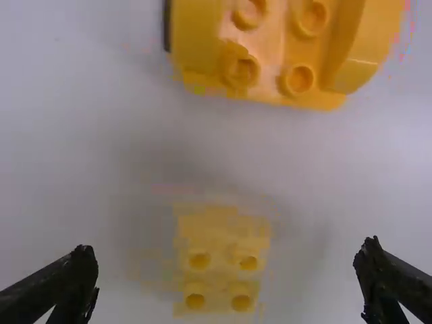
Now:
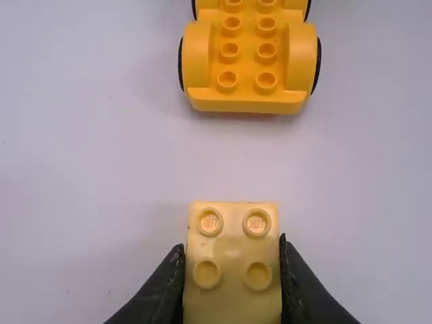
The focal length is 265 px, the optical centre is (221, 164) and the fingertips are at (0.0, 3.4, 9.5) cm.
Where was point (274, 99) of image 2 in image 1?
[301, 101]
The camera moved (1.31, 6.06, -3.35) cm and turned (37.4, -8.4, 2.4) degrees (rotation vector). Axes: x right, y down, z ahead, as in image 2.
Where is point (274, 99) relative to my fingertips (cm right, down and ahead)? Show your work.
Match in image 1: (301, 101)
Lens distortion: small
Corrected for the turn = (301, 101) rotated by (-37.4, 8.4, -2.4) degrees = (354, 279)
Disparity in y = 279 - 99 = 180 px
Pixels from centre = 279 - 164 = 115 px
Depth = (focal length × move down - pixels from centre × move ahead) / disparity = (265 × 6.06 - 115 × (-3.35)) / 180 = (1605.9 - (-385.25)) / 180 = 1991.15 / 180 = 11.1 cm
Right of the camera = (x - centre x) × depth / focal length = (274 - 221) × 11.1 / 265 = 2.2 cm
Down from the camera = (y - centre y) × depth / focal length = (99 - 164) × 11.1 / 265 = -2.7 cm
From the fingertips = (right, down, depth) - fingertips = (2.2, -2.7, 11.1) - (0.0, 3.4, 9.5) = (2.2, -6.1, 1.6) cm
Between the fingers? no
